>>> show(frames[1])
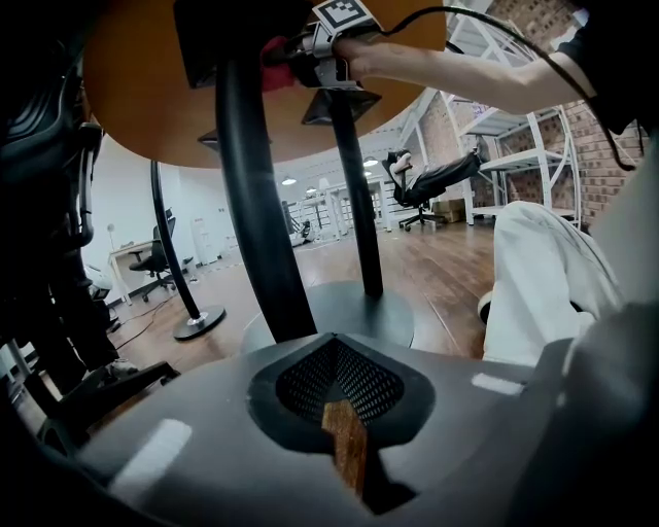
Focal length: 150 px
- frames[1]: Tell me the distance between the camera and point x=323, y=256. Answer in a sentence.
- It's roughly 1.439 m from the lens.
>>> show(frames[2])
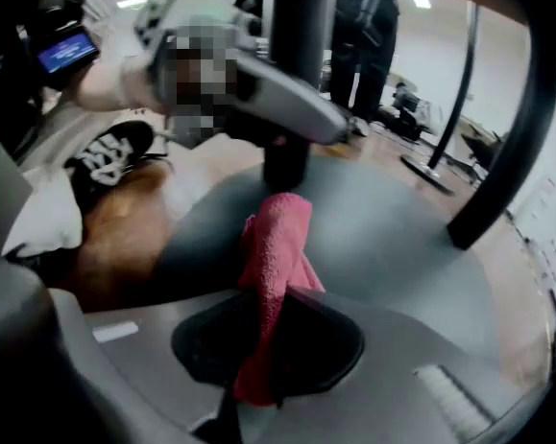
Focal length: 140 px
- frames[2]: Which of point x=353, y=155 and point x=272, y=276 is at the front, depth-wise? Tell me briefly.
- Should be point x=272, y=276.
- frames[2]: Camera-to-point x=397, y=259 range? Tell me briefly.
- 0.154 m or so.
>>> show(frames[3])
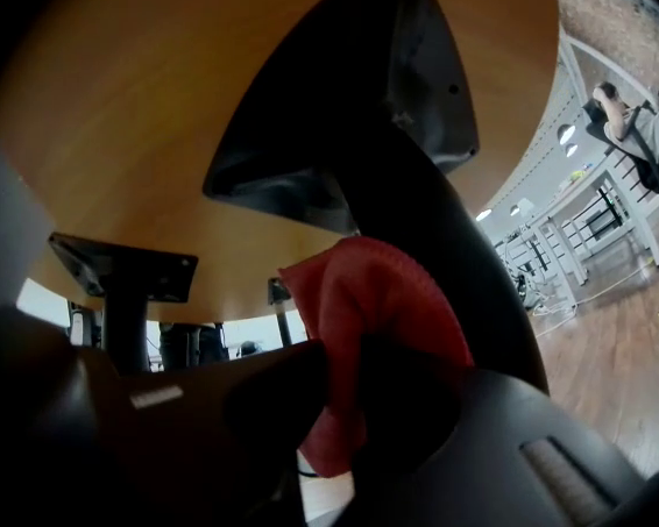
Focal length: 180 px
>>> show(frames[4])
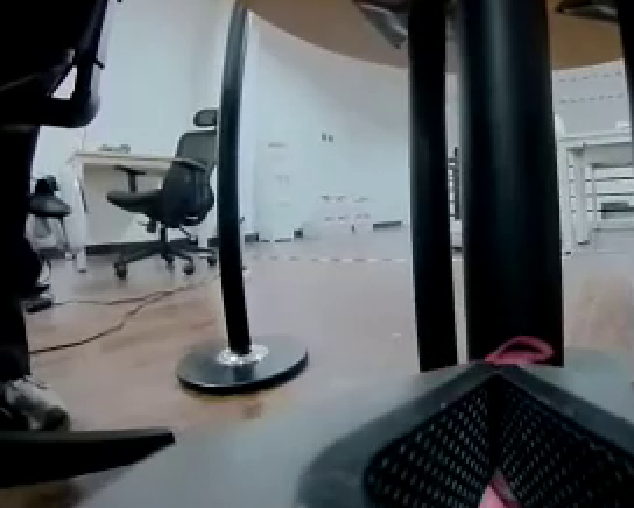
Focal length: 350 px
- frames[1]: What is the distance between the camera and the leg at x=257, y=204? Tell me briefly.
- Approximately 0.181 m.
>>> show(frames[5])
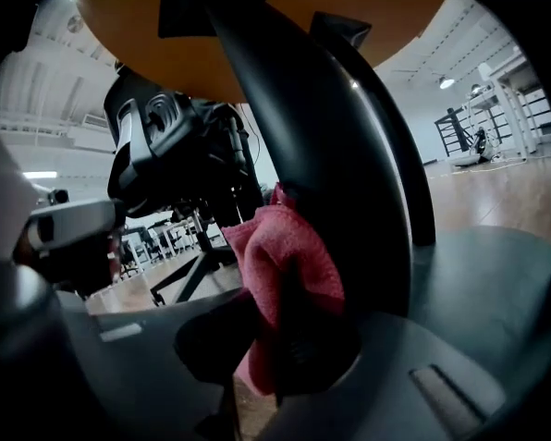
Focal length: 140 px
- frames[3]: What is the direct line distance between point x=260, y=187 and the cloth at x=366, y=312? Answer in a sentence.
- I'd say 0.138 m.
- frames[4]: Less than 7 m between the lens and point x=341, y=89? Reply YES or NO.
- YES
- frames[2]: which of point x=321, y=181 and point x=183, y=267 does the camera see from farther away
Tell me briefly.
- Looks like point x=321, y=181.
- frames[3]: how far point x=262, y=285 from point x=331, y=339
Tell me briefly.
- Straight line: 0.320 m.
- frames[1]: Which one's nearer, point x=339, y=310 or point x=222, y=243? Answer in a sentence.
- Point x=339, y=310 sits closer.
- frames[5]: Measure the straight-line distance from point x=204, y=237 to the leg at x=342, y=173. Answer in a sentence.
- I get 0.612 m.
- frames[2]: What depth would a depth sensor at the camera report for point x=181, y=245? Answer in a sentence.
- It's about 0.137 m away.
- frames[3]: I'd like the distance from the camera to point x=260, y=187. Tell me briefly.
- Around 0.148 m.
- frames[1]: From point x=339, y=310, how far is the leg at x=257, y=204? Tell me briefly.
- Best guess: 0.462 m.
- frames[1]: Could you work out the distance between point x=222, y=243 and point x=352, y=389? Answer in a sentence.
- It's about 4.605 m.
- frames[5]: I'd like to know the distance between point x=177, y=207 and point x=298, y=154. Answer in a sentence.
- That's roughly 0.548 m.
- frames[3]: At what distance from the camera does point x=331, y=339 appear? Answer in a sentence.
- I'd estimate 0.095 m.
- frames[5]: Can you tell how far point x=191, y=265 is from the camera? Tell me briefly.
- Roughly 0.541 m from the viewpoint.
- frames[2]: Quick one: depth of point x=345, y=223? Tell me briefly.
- Looks like 0.184 m.
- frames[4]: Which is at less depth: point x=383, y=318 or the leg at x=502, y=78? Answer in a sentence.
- The leg at x=502, y=78 is closest.
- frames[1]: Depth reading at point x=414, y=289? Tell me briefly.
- Close to 0.563 m.
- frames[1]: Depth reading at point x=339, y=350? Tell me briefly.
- Looks like 0.095 m.
